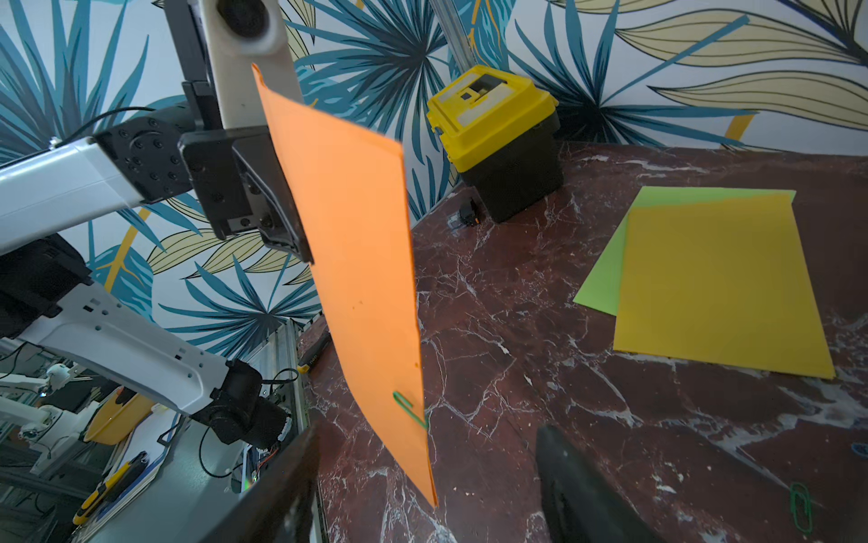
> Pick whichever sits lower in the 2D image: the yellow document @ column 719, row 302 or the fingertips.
The fingertips.
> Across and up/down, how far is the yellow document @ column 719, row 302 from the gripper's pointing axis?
Right: 29.5 cm, down: 7.9 cm.
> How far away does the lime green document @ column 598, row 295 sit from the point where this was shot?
Approximately 38.4 cm.
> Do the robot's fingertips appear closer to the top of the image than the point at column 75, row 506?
Yes.
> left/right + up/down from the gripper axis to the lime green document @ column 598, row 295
Right: 21.4 cm, down: 11.3 cm.
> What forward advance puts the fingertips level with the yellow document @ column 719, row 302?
Approximately 20.1 cm.
